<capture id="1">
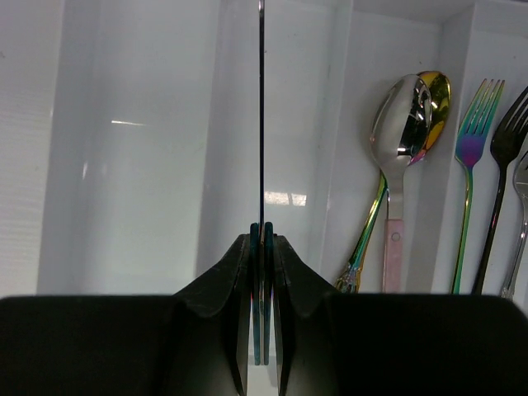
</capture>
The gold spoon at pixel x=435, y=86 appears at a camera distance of 20.5 cm.
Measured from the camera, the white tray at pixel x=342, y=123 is 23.4 cm away.
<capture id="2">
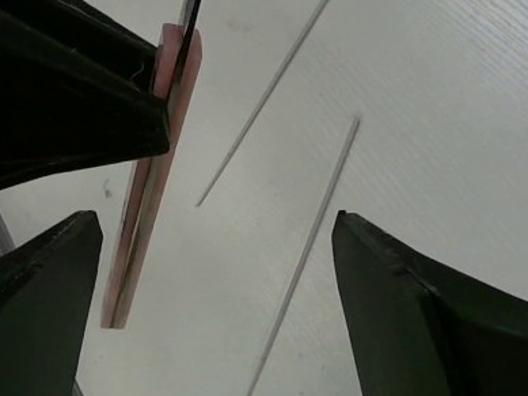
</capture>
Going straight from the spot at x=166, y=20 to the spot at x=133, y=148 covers 35.6 cm.
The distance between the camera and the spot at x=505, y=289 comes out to 31.9 cm.
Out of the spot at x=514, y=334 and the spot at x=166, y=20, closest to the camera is the spot at x=514, y=334.
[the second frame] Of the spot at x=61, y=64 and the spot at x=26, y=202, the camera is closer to the spot at x=61, y=64.
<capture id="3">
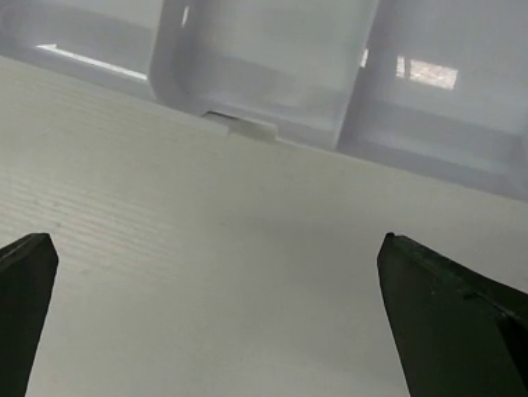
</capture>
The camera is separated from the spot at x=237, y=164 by 26.4 cm.
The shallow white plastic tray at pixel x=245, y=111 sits 25.2 cm from the camera.
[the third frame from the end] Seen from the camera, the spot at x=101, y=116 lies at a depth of 22.3 cm.
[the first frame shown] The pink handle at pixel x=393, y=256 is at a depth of 23.5 cm.
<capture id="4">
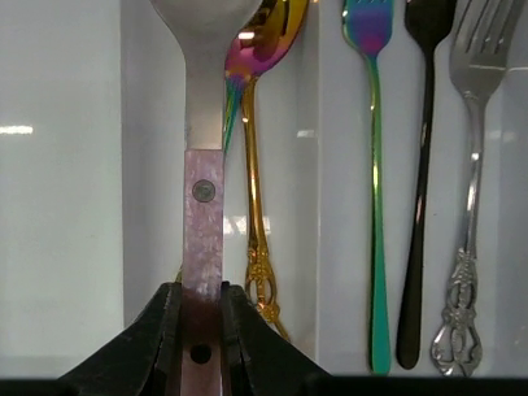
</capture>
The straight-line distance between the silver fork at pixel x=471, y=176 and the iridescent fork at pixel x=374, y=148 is 5.0 cm.
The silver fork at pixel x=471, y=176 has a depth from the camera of 25.7 cm.
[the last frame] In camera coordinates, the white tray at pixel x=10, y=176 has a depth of 21.5 cm.
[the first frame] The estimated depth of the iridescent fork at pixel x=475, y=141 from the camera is 23.8 cm.
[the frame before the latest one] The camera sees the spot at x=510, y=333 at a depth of 8.7 cm.
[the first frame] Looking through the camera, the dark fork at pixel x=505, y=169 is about 24.4 cm away.
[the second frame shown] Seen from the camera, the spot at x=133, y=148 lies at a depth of 11.7 cm.
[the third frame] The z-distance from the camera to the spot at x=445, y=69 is 24.0 cm.
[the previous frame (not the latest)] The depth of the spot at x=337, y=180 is 26.2 cm.
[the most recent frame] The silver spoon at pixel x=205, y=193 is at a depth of 13.8 cm.
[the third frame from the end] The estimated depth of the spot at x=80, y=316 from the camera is 12.7 cm.
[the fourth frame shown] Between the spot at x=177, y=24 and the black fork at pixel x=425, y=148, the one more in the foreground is the spot at x=177, y=24.
